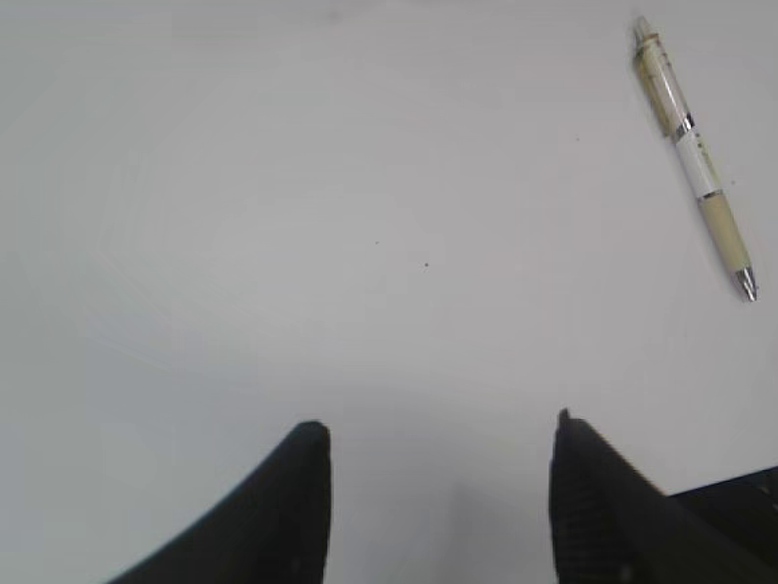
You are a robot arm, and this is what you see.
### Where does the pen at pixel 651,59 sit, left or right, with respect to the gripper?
I'm going with right.

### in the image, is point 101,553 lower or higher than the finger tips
In the image, point 101,553 appears lower than the finger tips.

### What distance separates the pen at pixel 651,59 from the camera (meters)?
The depth is 0.323 m.

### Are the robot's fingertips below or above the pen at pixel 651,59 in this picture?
In the picture, the robot's fingertips are below the pen at pixel 651,59.

